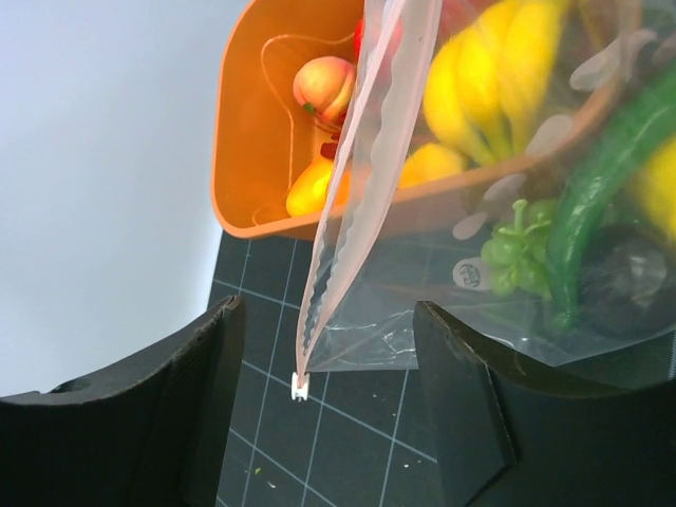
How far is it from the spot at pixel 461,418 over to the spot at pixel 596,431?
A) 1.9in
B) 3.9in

A

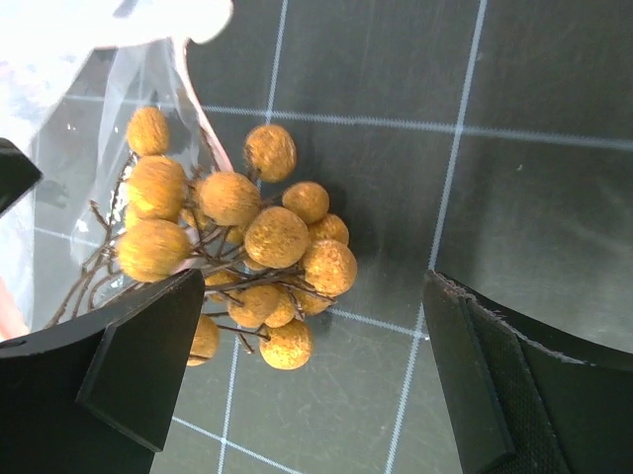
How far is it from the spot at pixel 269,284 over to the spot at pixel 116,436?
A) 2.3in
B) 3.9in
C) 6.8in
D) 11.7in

B

